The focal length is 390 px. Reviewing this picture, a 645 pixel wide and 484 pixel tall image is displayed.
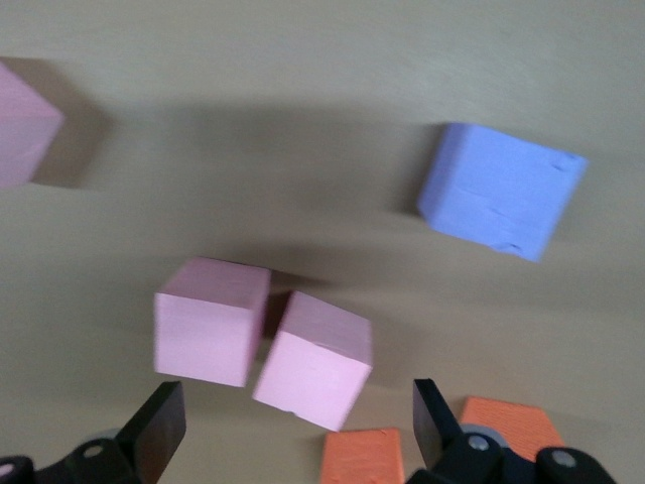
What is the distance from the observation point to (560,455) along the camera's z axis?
9.6 cm

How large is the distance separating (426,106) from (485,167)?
7.0 cm

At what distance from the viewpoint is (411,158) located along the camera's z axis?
0.259 meters

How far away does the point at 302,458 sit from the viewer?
0.352 m

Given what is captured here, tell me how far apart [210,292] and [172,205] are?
0.081 metres

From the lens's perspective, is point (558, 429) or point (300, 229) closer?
point (300, 229)

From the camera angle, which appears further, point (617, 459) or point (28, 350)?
point (28, 350)

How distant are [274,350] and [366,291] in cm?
8.4

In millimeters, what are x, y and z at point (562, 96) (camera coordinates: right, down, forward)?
(147, -91, 238)

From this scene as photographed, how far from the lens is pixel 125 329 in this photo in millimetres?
326

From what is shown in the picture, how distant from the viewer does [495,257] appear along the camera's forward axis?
10.84 inches

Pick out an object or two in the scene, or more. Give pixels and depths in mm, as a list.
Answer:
- purple block (320, 365): 248 mm

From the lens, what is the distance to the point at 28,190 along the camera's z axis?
0.294m

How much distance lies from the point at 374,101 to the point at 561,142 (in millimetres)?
123

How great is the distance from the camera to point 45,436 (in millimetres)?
375

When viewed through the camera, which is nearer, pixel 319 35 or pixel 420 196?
pixel 319 35

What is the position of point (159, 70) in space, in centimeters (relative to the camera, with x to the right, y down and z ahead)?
(-10.9, -11.5, 25.7)

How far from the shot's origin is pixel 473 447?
0.334ft
